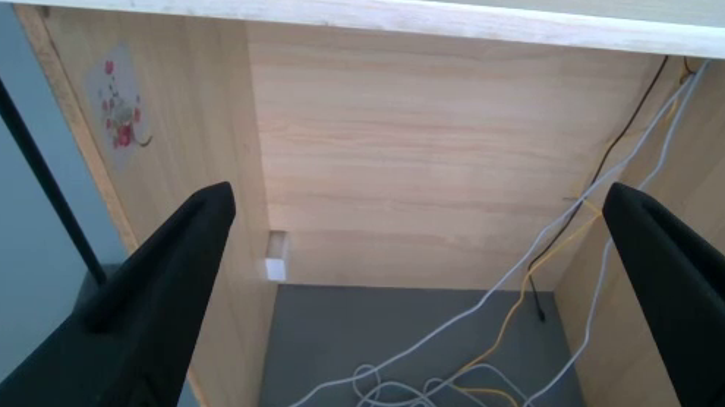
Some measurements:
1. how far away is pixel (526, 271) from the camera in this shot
about 45.2 inches
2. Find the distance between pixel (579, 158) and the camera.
about 36.2 inches
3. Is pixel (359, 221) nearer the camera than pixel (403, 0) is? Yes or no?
no
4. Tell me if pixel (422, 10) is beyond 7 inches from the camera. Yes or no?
yes
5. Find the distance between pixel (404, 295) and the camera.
about 46.4 inches
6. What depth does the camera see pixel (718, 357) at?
about 3.2 inches
